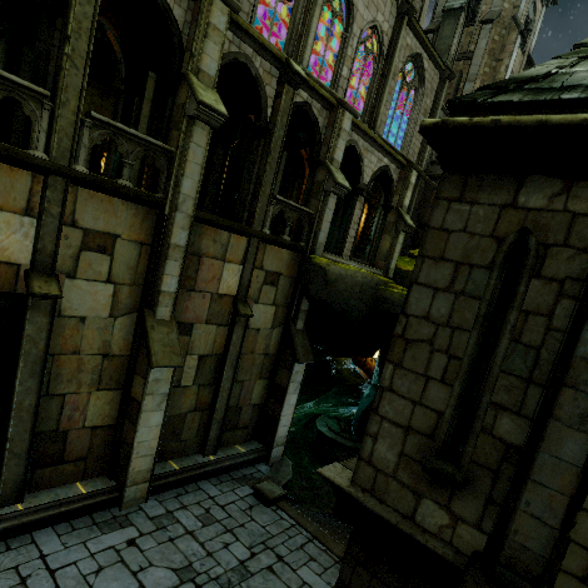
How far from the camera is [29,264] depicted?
948 centimetres

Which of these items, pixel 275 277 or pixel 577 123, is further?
pixel 275 277

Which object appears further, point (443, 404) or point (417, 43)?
point (417, 43)

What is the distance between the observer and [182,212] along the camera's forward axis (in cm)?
1131

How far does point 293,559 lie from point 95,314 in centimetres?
864

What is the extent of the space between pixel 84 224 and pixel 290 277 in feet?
24.7

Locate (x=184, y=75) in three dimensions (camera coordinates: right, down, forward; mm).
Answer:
(-2773, -5547, 11109)

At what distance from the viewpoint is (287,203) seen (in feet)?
47.8

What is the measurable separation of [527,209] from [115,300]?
33.1 ft

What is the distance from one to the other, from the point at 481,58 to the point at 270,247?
23.1 metres

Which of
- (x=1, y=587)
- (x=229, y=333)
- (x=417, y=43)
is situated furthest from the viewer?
(x=417, y=43)

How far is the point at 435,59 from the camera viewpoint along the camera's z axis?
2503cm

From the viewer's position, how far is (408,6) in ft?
69.4

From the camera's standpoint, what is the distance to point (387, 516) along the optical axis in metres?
4.20

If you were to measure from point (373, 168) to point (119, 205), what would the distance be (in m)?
11.8

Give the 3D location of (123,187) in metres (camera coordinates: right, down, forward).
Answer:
(-4.16, -2.55, 10.42)

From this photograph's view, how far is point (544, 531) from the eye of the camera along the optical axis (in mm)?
3238

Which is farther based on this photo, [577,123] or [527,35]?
[527,35]

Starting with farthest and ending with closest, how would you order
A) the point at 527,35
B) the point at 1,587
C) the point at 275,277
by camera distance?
the point at 527,35 > the point at 275,277 > the point at 1,587

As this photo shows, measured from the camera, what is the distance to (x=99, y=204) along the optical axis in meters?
10.3

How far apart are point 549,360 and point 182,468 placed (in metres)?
12.5

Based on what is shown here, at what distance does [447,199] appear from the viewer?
14.3ft

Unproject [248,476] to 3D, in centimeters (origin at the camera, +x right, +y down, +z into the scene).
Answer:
(-168, 688, 1455)
